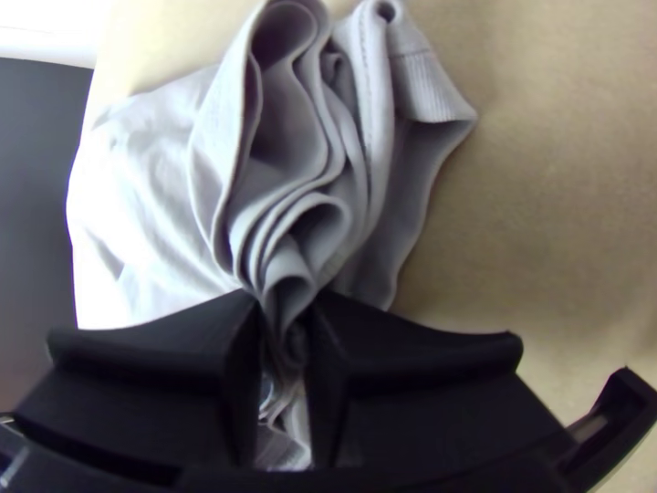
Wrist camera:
Prompt: How far does the camera sit from the point at (48, 48)?
Response: Looks like 54.6 centimetres.

Prompt: In terms of depth, which comes first from the camera: the point at (228, 25) or the point at (57, 215)?
Response: It's the point at (228, 25).

Prompt: Guess how far the point at (322, 34) is from the lens.
Response: 8.5 centimetres.

Prompt: camera distance: the point at (54, 236) less than the point at (353, 156)? (yes/no)
Response: no

